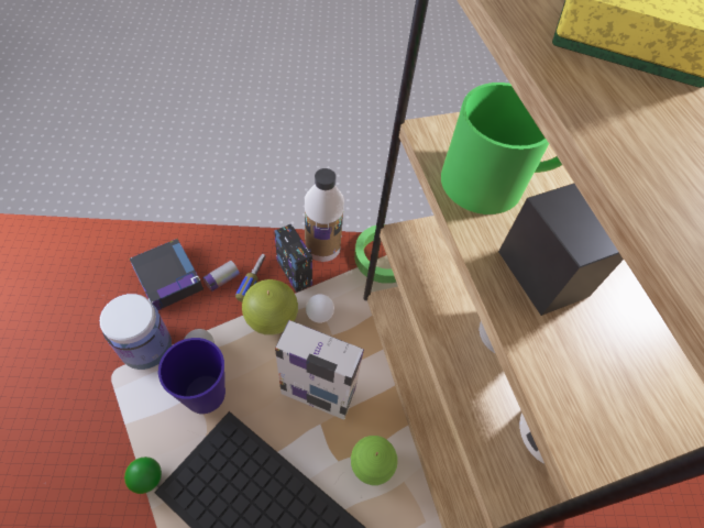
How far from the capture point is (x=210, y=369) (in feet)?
2.391

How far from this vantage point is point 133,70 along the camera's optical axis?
2326 millimetres

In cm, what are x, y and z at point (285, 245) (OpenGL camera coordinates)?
(-9.8, 2.7, -77.8)

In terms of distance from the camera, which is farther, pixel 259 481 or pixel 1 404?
pixel 1 404

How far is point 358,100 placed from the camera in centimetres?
232.1

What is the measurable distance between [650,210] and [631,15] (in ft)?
0.382

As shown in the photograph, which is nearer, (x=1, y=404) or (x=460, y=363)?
(x=460, y=363)

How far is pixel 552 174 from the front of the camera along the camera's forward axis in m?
0.503

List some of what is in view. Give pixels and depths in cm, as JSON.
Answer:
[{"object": "battery", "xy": [221, 275], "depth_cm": 81.4}, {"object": "jar", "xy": [135, 331], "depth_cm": 67.3}, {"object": "box", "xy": [294, 257], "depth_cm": 76.8}, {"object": "bottle", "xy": [323, 217], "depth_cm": 76.9}]

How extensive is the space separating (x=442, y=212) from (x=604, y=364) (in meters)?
0.178

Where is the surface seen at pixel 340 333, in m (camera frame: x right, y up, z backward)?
(-0.017, -0.105, -0.800)

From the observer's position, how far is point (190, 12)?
2581mm

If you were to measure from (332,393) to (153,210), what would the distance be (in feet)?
4.887

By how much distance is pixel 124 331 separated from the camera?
672 millimetres

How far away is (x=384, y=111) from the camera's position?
229.4cm

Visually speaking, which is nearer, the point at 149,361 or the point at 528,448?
the point at 528,448

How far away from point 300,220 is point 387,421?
1.294 m

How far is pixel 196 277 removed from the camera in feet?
2.637
